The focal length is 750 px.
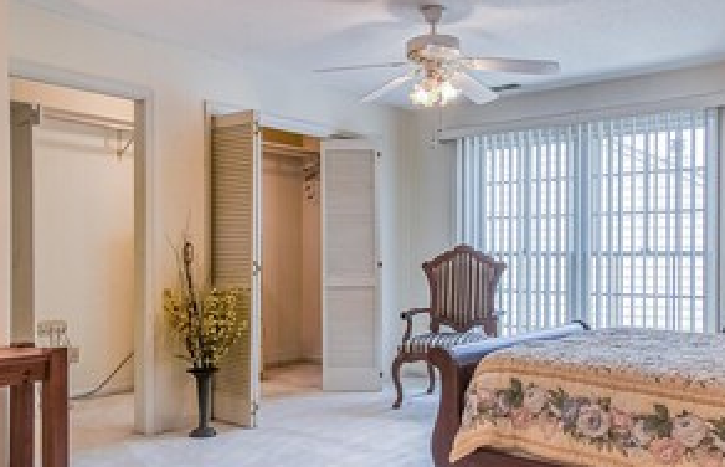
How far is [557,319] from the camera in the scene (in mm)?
5763

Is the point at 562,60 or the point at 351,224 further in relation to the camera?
the point at 351,224

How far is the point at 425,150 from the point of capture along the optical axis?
665cm

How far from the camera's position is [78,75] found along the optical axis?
167 inches

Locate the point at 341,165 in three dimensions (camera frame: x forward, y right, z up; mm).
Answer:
(5972, -168, 532)

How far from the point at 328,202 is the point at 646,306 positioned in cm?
251

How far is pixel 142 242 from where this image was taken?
465 centimetres

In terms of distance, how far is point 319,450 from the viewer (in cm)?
421

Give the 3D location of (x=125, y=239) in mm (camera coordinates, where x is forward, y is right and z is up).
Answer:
(6151, -1946, -61)

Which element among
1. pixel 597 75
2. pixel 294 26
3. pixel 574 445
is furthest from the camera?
pixel 597 75

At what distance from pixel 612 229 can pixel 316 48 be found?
252 cm

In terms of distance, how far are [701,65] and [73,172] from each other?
463 cm

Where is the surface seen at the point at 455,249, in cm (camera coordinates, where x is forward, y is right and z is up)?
(588, 73, -14)

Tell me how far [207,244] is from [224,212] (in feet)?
0.81

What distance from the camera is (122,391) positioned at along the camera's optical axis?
19.7 ft

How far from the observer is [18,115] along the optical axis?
552 cm

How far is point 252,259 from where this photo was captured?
481cm

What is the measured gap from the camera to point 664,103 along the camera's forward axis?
5.21 m

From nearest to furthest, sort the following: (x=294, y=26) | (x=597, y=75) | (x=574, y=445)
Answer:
(x=574, y=445) < (x=294, y=26) < (x=597, y=75)

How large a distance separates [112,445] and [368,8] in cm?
286

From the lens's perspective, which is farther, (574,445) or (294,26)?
(294,26)

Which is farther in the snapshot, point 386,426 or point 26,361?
point 386,426

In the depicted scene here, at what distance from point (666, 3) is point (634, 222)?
1.90m
